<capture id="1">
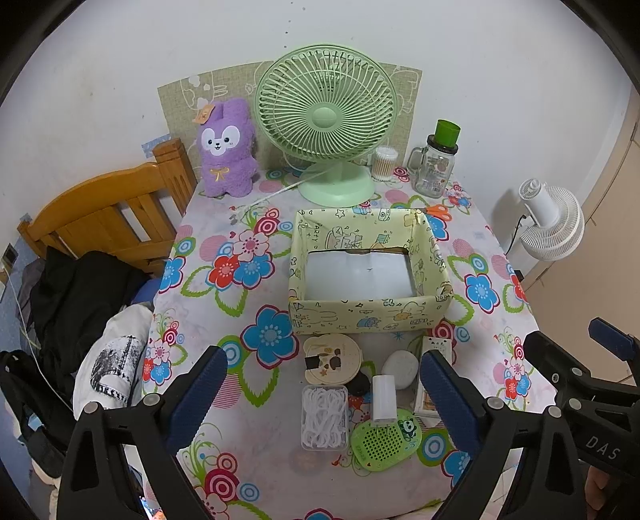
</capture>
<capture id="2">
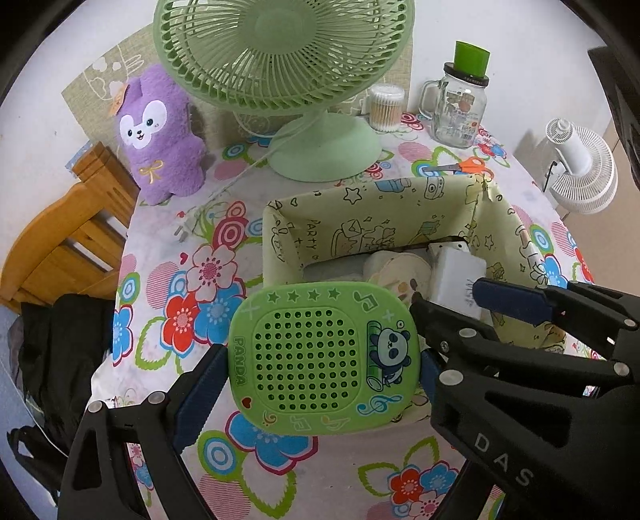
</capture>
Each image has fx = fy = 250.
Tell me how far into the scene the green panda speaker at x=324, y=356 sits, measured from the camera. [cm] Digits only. 10.8
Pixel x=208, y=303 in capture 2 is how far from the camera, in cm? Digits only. 25.2
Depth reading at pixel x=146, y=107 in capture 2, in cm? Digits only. 21.1
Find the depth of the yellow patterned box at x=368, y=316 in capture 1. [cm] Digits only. 29.2
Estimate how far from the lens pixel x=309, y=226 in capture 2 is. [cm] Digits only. 19.3
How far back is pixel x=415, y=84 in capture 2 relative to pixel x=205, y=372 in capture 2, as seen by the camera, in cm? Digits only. 25.3
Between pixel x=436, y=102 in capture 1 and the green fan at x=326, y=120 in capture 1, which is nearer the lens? green fan at x=326, y=120 in capture 1
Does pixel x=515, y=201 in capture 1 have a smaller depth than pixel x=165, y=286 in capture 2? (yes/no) No
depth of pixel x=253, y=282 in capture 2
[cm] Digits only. 25.7
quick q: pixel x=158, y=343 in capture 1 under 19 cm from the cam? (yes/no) No
